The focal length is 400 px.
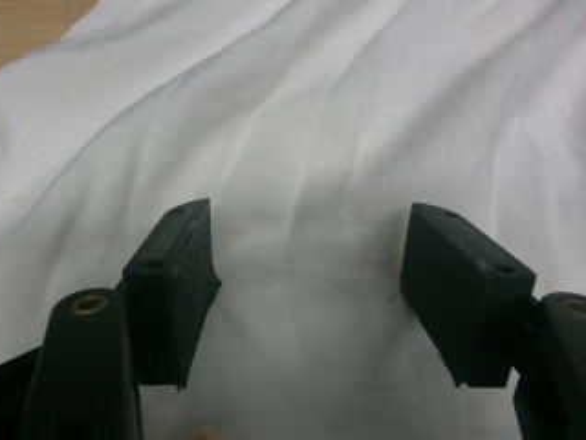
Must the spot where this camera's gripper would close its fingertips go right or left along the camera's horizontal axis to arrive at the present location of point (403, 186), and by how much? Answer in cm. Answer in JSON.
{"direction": "right", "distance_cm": 3.1}

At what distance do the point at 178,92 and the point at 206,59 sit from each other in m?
0.029

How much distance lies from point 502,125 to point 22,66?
18.2 centimetres

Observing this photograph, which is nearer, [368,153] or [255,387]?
[255,387]

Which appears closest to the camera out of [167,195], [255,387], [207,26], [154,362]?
[154,362]

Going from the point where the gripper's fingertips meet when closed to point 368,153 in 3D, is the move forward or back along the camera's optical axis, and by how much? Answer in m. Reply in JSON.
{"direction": "forward", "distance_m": 0.025}

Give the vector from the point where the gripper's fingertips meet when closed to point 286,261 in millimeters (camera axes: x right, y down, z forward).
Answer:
(-6, 4, 2)

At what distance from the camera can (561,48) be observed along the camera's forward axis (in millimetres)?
175

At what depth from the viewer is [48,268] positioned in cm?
10.0

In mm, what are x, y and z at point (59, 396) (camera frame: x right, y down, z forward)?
(-30, 22, 49)

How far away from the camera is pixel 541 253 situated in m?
0.127

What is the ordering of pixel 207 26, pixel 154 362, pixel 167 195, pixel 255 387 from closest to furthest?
pixel 154 362 → pixel 255 387 → pixel 167 195 → pixel 207 26

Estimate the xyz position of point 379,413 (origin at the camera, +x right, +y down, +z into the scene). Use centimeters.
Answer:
(2.1, 4.7, 9.7)

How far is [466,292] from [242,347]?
0.178 feet

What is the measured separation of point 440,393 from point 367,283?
1.28 inches

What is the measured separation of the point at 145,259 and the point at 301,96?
99 mm

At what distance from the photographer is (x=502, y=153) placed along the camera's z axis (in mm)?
144

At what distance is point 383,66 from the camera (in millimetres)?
165

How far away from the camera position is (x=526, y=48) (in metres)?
0.173

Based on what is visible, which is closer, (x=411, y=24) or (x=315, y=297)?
(x=315, y=297)

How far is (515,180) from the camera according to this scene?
140 mm

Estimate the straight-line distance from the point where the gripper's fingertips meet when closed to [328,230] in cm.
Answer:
1.1

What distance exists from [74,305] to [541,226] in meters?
0.136

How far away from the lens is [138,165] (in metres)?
0.122

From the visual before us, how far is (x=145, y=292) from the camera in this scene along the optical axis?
70 mm

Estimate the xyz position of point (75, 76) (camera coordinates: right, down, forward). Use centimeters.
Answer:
(-7.9, -5.2, 14.0)

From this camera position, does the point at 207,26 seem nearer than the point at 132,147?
No
